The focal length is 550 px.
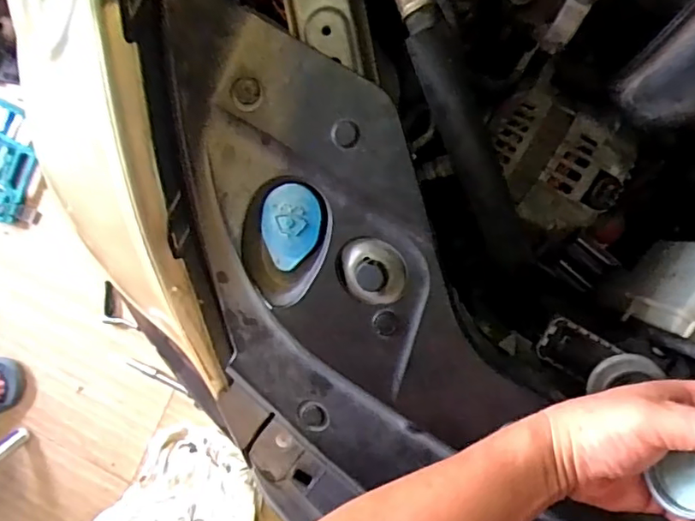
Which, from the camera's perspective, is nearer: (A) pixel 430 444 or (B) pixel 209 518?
(A) pixel 430 444

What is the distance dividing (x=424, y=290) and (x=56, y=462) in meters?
1.455

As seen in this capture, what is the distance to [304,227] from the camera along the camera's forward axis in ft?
1.326

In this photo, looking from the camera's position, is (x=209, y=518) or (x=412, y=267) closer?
(x=412, y=267)

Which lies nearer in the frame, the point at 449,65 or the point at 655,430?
the point at 655,430

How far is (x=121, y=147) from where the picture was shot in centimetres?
38.7

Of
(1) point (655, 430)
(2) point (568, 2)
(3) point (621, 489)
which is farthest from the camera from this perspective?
(2) point (568, 2)

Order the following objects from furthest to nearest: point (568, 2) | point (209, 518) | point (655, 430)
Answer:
point (209, 518)
point (568, 2)
point (655, 430)

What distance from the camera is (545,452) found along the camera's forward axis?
1.090ft

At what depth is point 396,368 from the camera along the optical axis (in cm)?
39.8

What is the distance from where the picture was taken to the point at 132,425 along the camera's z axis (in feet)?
4.546

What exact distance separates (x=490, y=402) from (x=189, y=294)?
25.3cm

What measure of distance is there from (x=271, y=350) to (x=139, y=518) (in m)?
1.042

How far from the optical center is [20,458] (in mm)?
1387

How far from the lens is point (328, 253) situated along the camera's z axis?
40.1cm

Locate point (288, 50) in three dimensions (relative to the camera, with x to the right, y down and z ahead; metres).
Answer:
(-0.041, -0.144, 0.379)

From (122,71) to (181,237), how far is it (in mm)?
127

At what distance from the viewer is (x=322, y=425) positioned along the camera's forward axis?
44.2cm

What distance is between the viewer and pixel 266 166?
0.398 meters

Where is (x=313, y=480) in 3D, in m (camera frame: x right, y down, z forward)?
(-0.029, 0.186, 0.467)

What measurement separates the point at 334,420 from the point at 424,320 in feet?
0.390

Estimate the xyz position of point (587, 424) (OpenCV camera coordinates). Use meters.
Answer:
(0.142, 0.097, 0.325)

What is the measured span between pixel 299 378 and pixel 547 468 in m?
0.195
